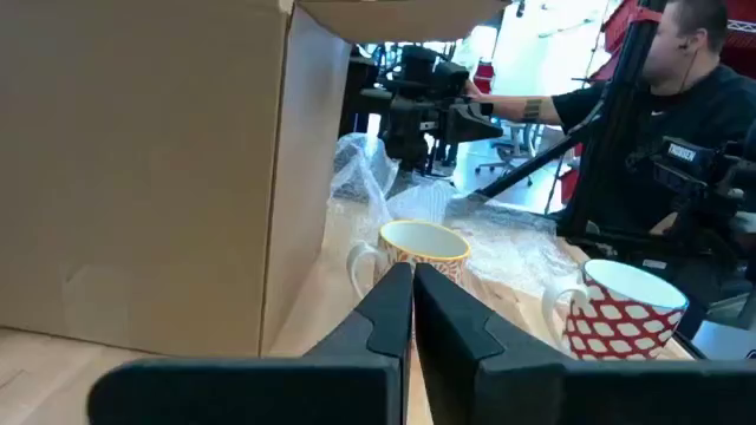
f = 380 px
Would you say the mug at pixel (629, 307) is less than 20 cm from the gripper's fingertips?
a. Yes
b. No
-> b
